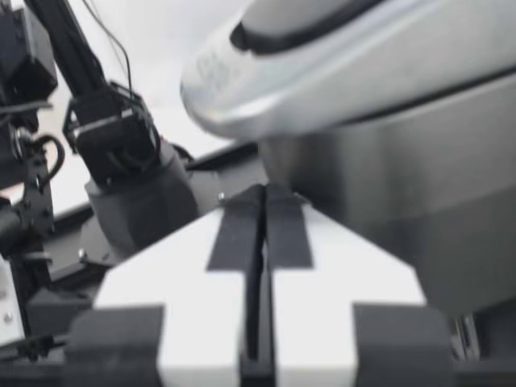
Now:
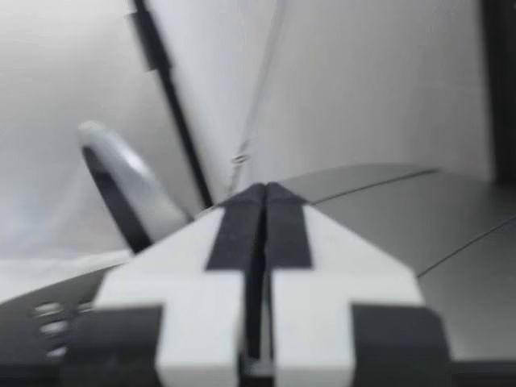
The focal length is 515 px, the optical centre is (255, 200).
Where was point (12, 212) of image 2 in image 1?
[181, 69]
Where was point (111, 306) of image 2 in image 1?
on the gripper
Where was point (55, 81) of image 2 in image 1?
out of view
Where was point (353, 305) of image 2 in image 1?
on the gripper
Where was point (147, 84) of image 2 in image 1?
out of view
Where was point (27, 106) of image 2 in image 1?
out of view
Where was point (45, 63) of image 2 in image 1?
out of view
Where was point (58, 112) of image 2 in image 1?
out of view
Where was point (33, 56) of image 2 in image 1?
out of view
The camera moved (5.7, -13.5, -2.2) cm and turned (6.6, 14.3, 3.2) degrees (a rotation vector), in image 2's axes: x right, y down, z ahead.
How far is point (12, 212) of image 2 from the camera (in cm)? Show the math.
Match in image 1: (181, 69)
Lens distortion: small
Corrected for the turn = (181, 69) rotated by (-6.6, -14.3, -3.2) degrees = (39, 132)
Parallax in y = 132 − 212 = -80 px
Pixels from centre = 132 − 200 = -68 px
Depth = (focal length × move down − pixels from centre × move ahead) / parallax = (515 × (-13.5) − (-68) × (-2.2)) / (-80) = (-6952.5 − 149.6) / (-80) = -7102.1 / (-80) = 88.8 cm
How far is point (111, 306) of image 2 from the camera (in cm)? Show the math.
Match in image 1: it moves with the camera, so can't triangulate
Estimated depth ≈ 6.5 cm
